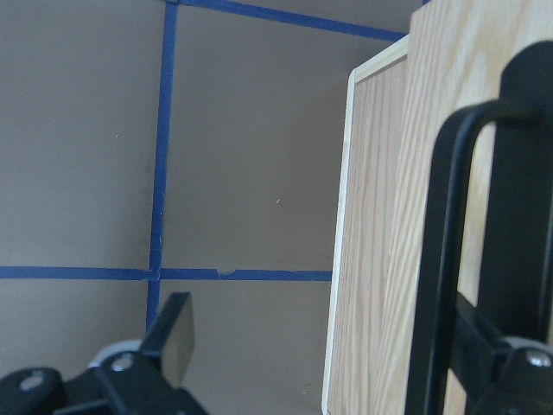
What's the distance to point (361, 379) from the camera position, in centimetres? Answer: About 31.7 cm.
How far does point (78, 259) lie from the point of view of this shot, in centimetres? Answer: It's about 33.7 cm away.
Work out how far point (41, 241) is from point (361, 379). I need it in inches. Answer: Around 11.1 in.
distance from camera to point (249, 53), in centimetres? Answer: Approximately 35.5 cm.
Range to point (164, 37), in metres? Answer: Maybe 0.338 m.
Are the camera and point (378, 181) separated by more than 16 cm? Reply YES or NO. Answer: YES
